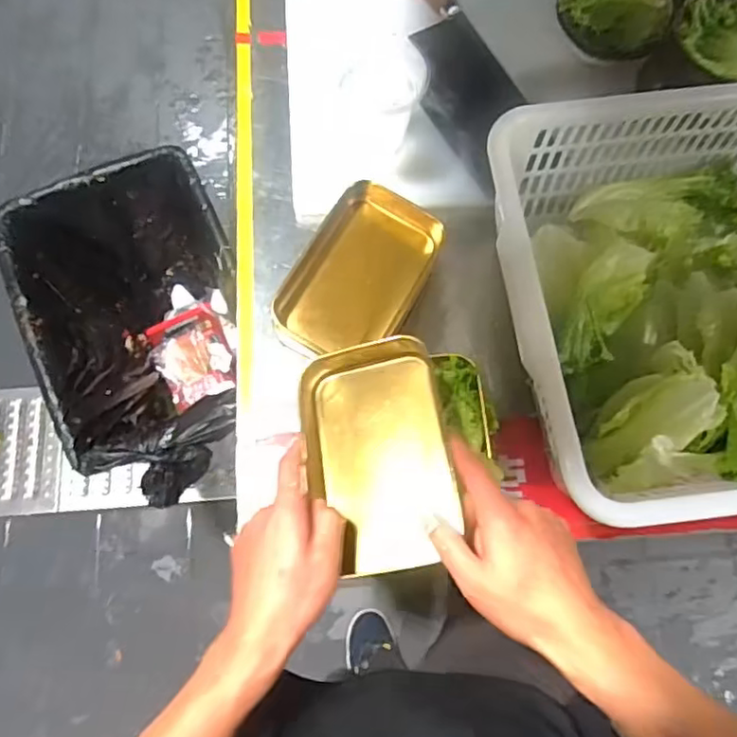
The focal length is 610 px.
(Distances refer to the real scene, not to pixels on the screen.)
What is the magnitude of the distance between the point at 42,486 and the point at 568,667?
1375 mm

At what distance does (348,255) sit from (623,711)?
441 mm

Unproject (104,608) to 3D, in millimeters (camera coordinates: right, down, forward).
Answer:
(-577, 526, 1346)

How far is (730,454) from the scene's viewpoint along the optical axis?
0.558m

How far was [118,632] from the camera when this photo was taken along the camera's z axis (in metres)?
1.337

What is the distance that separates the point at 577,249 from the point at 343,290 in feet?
0.745

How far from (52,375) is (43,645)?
78.9 cm

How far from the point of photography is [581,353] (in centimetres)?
55.7

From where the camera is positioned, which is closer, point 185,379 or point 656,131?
point 656,131

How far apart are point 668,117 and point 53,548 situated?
143.1 centimetres

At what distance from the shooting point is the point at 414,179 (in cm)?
72.6

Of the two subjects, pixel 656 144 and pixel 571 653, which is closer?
pixel 571 653

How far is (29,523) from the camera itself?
4.606 ft

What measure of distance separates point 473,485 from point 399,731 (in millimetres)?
162

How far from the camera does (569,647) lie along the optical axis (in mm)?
362

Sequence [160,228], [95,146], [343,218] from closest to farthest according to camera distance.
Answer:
[343,218], [160,228], [95,146]

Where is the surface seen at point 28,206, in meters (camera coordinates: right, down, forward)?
(-0.531, -0.252, 0.961)

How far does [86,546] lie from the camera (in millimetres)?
1380

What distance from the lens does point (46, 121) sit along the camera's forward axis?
176.7 centimetres

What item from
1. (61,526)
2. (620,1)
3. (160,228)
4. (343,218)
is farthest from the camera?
(61,526)

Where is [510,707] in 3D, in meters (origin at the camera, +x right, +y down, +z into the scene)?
(0.103, 0.246, 0.447)

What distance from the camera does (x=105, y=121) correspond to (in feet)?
5.887
